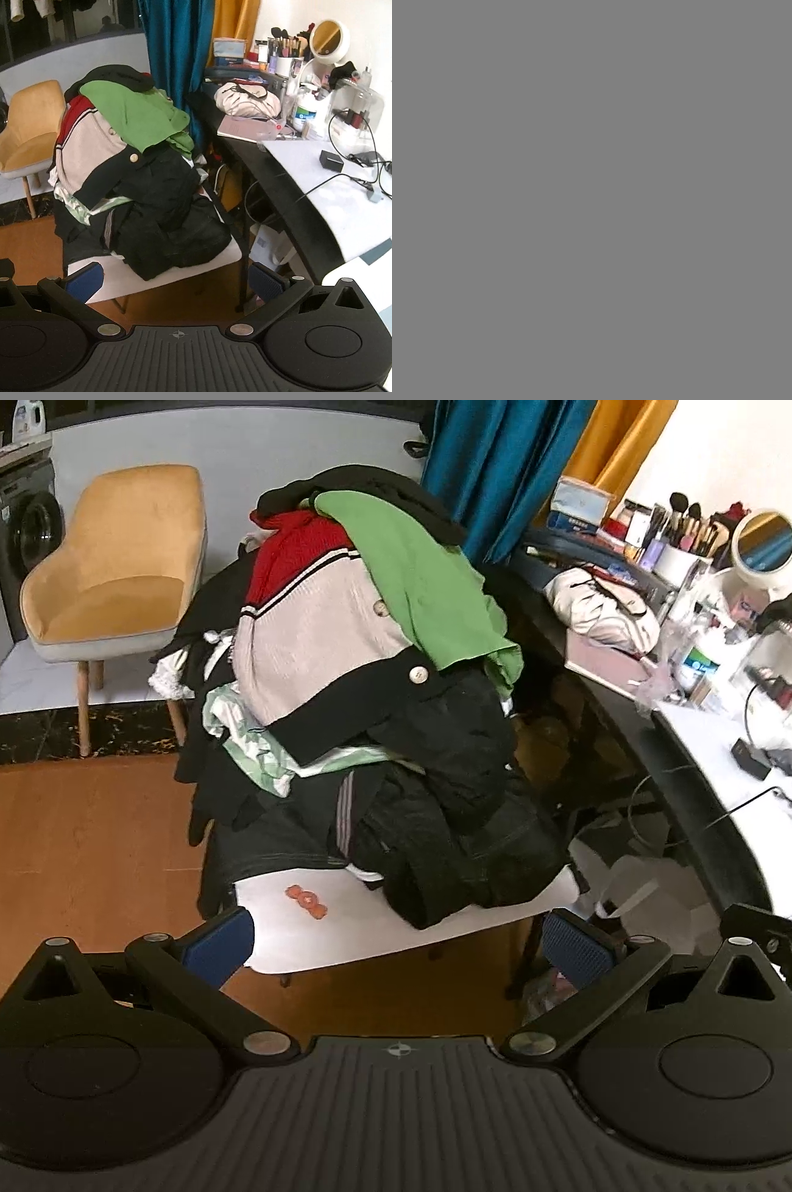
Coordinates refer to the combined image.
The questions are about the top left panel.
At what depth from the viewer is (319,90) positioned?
0.689 m

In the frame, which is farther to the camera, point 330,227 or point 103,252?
point 103,252

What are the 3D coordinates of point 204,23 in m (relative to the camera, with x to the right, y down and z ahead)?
(0.054, -0.728, 0.756)

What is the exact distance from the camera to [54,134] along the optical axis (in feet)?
4.065

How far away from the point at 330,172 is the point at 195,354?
0.583 meters

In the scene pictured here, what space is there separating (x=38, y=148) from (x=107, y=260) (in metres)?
1.032

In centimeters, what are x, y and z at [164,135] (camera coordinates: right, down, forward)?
(-8.6, -17.1, 62.0)

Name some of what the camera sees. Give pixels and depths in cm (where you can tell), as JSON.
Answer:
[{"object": "table", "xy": [322, 187], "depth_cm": 45.9}, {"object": "round mirror", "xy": [330, 42]}]

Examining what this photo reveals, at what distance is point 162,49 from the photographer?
2.803 feet

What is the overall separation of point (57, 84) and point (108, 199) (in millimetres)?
1151

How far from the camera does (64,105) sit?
121.0 cm

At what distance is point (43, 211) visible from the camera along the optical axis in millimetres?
1301

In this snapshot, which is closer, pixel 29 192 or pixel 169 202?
pixel 169 202

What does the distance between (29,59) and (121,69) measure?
6.461ft

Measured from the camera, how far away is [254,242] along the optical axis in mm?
1101

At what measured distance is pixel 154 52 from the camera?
0.874 metres

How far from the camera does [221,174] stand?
1.183m

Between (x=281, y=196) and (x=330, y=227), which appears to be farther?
(x=281, y=196)
